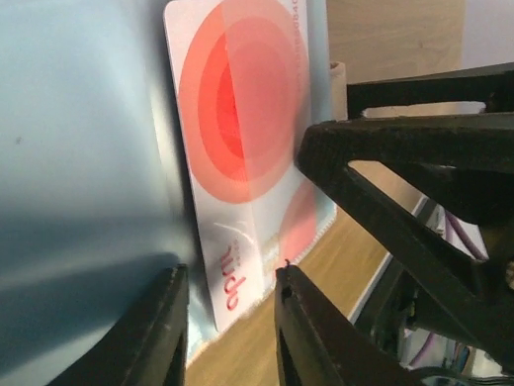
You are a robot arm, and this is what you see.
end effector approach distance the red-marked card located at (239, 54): 0.026 m.
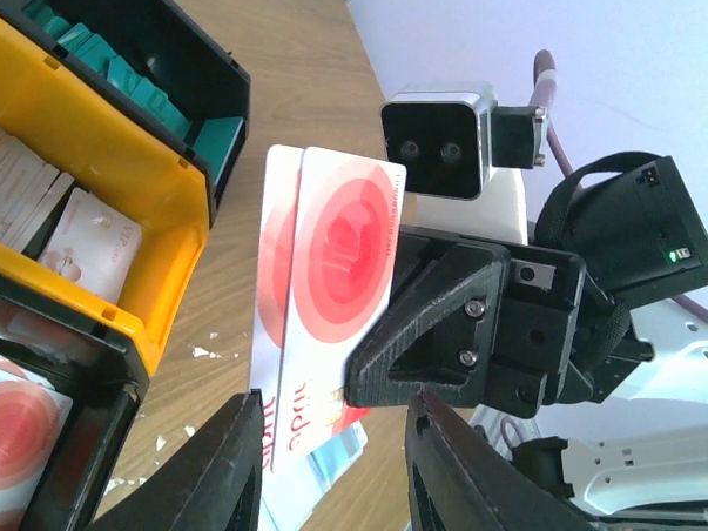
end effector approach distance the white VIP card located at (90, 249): 0.200 m.
